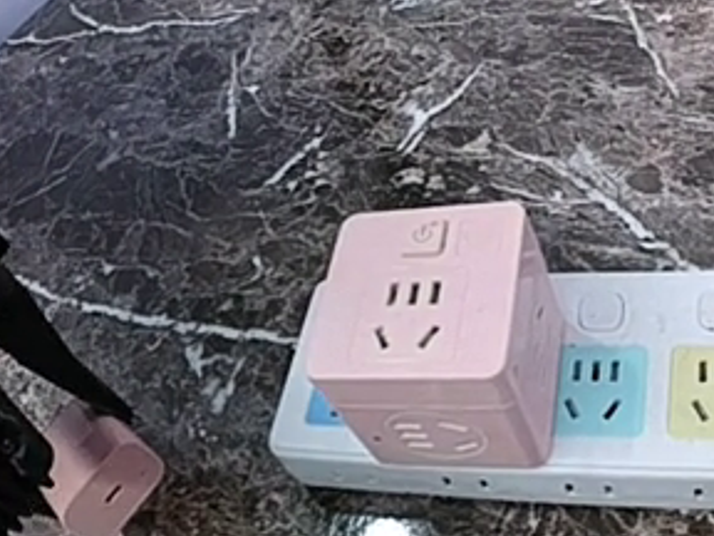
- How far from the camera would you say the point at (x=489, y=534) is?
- About 27.8 centimetres from the camera.
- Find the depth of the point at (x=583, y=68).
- The camera is 40.9 centimetres from the point at (x=583, y=68).
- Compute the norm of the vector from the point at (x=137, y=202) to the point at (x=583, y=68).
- roughly 25.3 centimetres
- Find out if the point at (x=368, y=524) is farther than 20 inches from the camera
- no
